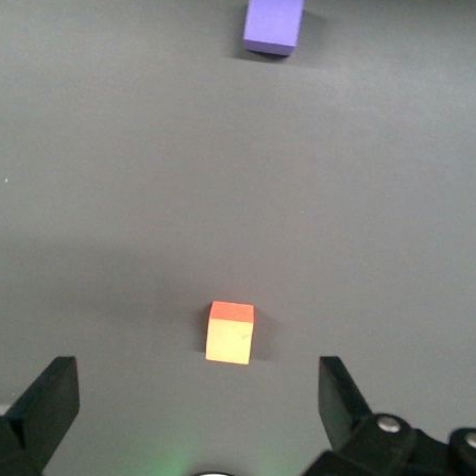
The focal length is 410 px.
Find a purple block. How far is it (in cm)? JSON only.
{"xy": [274, 9], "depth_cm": 47.2}
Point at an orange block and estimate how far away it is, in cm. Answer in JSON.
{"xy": [232, 320], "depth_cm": 56.0}
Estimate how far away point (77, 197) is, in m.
0.599
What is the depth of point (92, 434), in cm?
67.8
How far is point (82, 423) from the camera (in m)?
0.676
